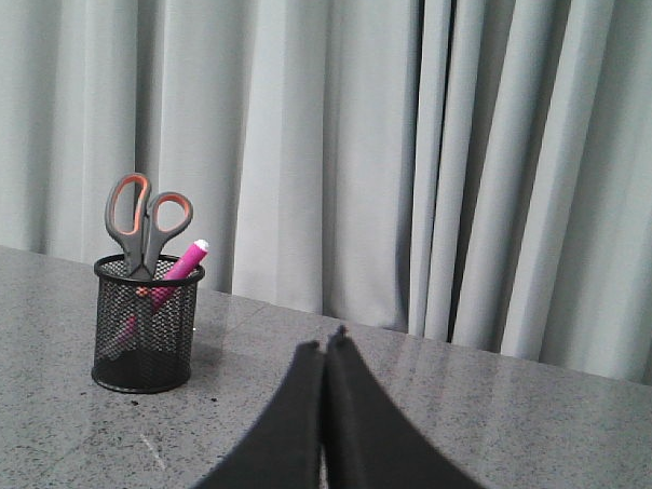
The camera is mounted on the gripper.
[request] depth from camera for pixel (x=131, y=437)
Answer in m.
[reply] 0.375 metres.
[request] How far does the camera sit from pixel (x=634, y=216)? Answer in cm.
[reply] 60.4 centimetres.
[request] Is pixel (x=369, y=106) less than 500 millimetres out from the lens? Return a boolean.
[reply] False
